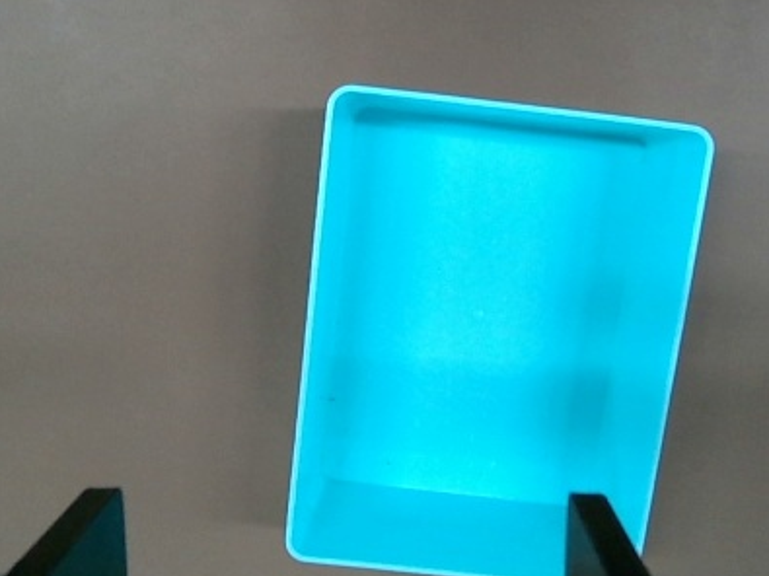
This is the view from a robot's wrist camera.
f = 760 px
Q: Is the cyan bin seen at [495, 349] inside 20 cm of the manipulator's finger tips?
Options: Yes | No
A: No
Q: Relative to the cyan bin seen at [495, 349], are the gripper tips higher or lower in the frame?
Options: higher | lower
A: lower
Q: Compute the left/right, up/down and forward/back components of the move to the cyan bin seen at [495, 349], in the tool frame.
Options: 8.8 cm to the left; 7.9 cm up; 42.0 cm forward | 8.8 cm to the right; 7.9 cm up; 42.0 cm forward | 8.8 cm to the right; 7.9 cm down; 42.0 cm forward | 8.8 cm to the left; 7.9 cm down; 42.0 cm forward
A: 8.8 cm to the right; 7.9 cm down; 42.0 cm forward
